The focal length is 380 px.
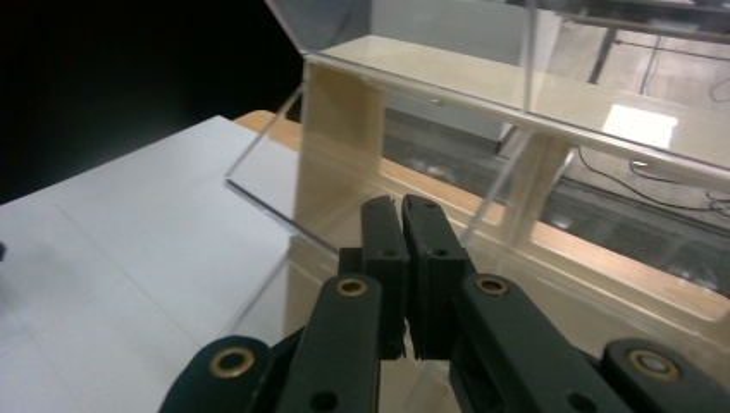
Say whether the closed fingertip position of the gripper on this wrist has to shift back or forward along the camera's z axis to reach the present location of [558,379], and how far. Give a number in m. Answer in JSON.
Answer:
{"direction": "back", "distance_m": 0.062}

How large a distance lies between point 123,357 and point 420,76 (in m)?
0.35

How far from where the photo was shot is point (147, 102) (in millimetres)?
952

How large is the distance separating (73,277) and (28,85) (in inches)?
22.66

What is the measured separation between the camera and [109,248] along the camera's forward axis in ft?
1.43

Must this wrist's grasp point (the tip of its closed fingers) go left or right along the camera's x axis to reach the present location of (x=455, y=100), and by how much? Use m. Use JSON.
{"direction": "right", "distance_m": 0.032}

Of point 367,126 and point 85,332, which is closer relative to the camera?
point 367,126

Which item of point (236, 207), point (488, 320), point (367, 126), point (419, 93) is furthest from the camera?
point (236, 207)

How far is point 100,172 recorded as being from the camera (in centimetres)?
54.8

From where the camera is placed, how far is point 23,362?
0.33 metres

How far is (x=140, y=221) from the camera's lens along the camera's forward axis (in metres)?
0.47

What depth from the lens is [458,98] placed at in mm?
165

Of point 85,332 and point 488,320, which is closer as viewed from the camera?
point 488,320

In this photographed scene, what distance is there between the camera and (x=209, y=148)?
60.6cm

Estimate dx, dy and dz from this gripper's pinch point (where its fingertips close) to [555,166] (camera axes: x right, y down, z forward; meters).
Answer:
(0.105, -0.030, 0.110)

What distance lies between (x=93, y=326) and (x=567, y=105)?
431 mm

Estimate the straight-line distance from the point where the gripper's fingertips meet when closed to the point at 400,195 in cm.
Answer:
20.0

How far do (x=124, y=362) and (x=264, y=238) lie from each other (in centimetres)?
18.4

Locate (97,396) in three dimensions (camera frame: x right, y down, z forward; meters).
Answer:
(-0.222, 0.159, 0.309)

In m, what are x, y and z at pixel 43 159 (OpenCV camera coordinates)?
(-0.688, -0.101, 0.797)

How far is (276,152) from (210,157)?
0.332 feet

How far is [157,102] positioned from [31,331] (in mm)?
770

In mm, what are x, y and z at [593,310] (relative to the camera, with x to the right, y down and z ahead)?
(151, 69, 245)

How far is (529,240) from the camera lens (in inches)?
10.16

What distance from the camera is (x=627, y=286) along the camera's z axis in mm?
236

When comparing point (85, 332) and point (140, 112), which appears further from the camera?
point (140, 112)

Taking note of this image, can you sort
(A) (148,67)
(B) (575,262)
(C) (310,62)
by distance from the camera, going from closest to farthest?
(C) (310,62)
(B) (575,262)
(A) (148,67)
